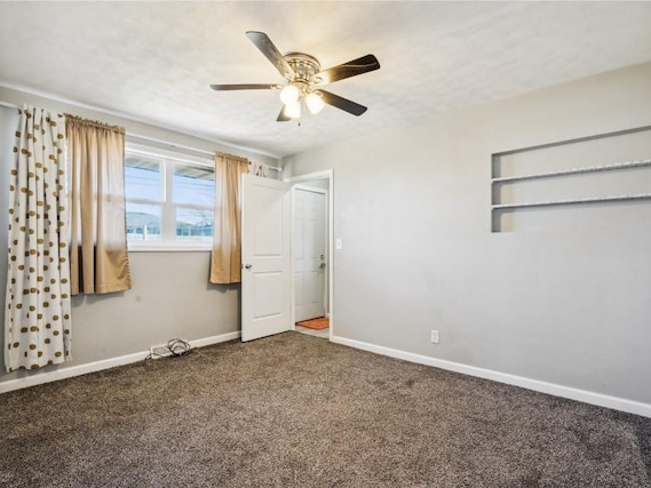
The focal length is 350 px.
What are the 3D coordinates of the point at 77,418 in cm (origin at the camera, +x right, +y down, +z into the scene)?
(-164, 116, 239)

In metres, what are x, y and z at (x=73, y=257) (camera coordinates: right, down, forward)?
(-2.15, 0.12, 3.09)

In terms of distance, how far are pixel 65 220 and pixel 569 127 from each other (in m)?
4.11

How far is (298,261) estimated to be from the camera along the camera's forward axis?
536cm

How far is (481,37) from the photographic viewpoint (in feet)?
6.89

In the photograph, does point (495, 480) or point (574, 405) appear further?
point (574, 405)

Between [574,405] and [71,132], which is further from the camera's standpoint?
[71,132]

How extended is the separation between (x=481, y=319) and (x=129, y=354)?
10.9 feet

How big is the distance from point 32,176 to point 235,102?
169 centimetres

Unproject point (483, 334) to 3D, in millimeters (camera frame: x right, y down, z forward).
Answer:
(1395, 797, 3079)

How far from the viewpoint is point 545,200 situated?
9.21 ft

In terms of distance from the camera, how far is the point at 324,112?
10.9 ft

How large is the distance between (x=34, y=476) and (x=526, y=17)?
3523 millimetres

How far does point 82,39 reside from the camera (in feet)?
7.22

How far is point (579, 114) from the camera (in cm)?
259

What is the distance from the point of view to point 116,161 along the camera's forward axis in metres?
3.36

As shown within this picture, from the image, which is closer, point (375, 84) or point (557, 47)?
point (557, 47)

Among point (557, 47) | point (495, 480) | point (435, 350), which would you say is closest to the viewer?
point (495, 480)

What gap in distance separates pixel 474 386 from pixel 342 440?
4.44ft

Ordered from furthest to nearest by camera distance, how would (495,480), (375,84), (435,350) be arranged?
(435,350) > (375,84) > (495,480)

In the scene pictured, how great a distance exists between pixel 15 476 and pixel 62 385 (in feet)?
4.22

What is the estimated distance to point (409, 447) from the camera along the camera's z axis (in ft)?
6.60

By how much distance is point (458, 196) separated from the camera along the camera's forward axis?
10.6 feet
